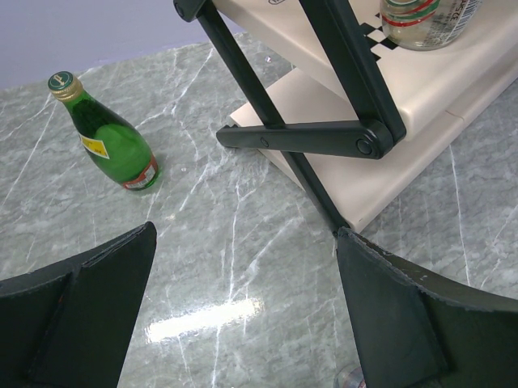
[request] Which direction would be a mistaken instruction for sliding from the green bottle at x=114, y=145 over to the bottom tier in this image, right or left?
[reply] left
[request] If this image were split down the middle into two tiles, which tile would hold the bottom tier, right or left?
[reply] right
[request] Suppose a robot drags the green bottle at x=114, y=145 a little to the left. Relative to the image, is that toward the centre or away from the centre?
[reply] away from the centre
